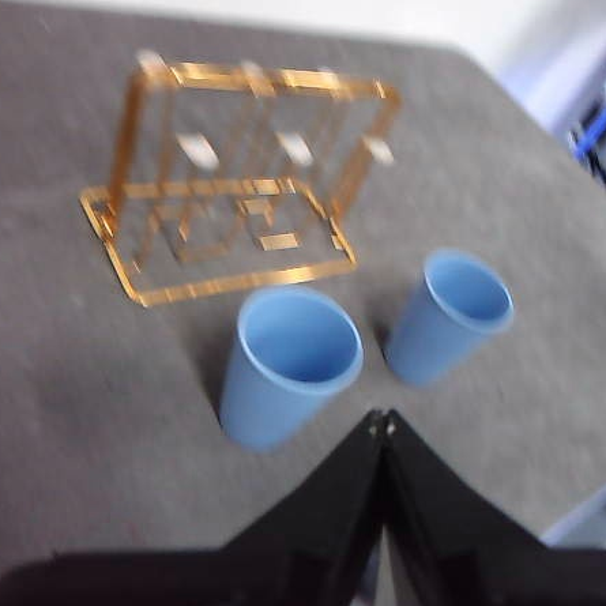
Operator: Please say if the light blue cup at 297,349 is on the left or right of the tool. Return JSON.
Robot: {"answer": "left"}
